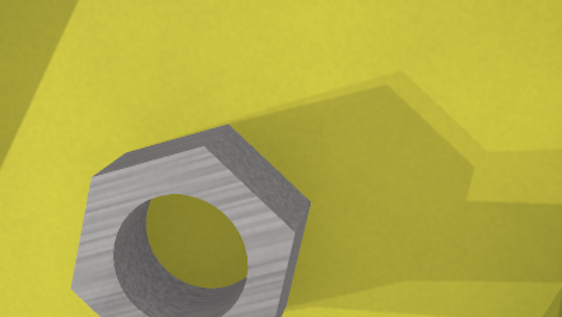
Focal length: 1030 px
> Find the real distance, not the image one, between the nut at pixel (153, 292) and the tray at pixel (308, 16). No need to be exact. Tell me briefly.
It's about 4 cm.
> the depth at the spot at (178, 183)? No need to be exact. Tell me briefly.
Depth: 12 cm.
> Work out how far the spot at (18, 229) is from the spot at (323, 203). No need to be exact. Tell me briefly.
Somewhere around 4 cm.
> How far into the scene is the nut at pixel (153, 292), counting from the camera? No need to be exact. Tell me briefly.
Its depth is about 13 cm.
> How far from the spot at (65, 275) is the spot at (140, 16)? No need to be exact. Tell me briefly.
About 4 cm.
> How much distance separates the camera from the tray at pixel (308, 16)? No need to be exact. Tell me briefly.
Depth: 13 cm.
